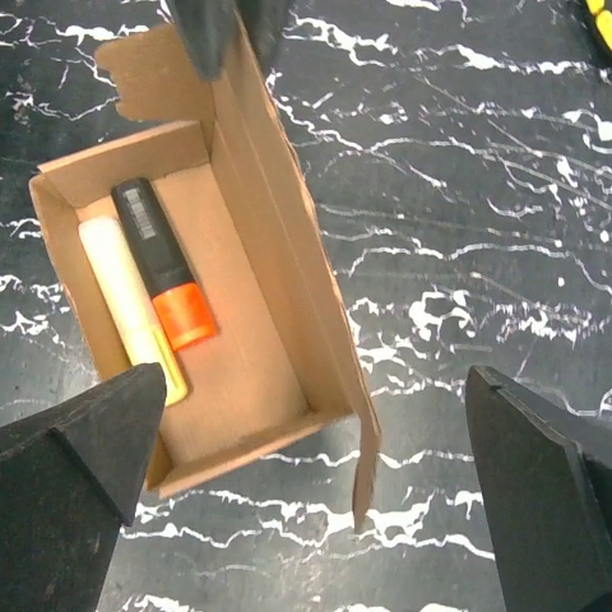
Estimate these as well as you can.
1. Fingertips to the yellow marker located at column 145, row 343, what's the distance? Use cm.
Distance is 19.3 cm.
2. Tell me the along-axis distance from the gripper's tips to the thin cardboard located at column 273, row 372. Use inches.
Approx. 4.2 in.
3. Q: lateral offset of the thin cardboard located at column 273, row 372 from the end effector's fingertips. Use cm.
About 3.1 cm left, I think.
